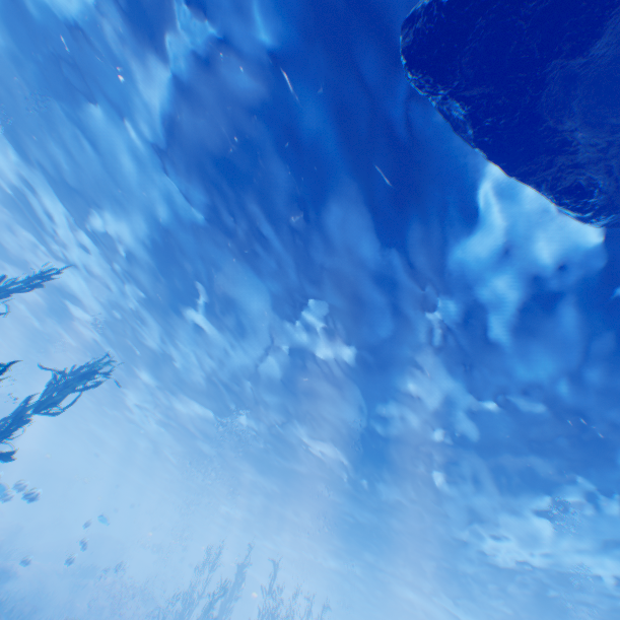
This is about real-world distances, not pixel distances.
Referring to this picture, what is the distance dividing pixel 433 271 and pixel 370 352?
13.9 feet

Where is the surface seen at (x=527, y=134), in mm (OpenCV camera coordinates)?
(3835, -3096, 5671)

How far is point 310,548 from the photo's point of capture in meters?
32.5

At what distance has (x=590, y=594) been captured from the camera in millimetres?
15894

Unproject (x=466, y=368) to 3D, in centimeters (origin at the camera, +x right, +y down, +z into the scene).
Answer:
(523, 197, 1078)

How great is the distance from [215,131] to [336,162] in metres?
3.79

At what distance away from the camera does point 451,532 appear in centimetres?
1809

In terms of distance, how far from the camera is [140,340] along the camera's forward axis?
787 inches

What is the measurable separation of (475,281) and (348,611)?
53714 millimetres

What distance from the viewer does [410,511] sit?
61.2 ft

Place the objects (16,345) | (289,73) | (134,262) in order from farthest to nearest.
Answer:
(16,345), (134,262), (289,73)

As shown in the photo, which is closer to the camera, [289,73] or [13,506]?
[289,73]

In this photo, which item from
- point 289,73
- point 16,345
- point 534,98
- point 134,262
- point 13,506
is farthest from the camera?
point 13,506

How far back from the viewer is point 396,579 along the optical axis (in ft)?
89.1

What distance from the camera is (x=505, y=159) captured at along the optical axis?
603cm

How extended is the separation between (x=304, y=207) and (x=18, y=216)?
55.4 feet

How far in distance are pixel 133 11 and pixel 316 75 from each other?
17.3 ft

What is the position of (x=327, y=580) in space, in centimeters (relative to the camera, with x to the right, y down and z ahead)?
(203, 3162, 3789)

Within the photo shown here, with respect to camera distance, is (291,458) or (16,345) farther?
(16,345)

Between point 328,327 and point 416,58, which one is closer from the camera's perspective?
point 416,58

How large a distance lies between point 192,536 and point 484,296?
74.2m

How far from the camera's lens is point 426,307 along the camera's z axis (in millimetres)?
10010

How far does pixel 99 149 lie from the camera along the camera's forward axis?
38.8 feet
